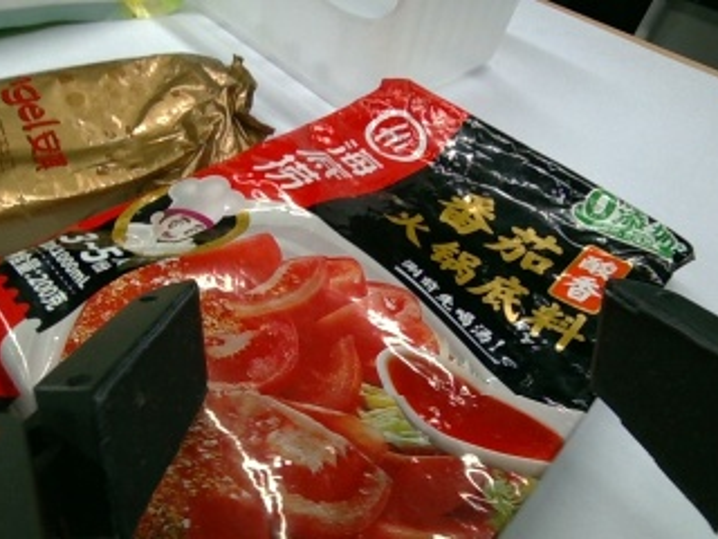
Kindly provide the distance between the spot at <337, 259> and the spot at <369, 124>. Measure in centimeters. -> Best guess: 9.0 centimeters.
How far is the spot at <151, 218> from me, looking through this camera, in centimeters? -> The camera is 14.6 centimeters from the spot at <151, 218>.
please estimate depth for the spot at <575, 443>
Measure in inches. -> Its depth is about 6.2 inches.
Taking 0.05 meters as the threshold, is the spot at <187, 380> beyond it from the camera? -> yep
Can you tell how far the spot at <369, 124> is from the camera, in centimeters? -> Roughly 21.1 centimeters.
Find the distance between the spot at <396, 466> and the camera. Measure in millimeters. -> The spot at <396, 466> sits about 113 millimeters away.
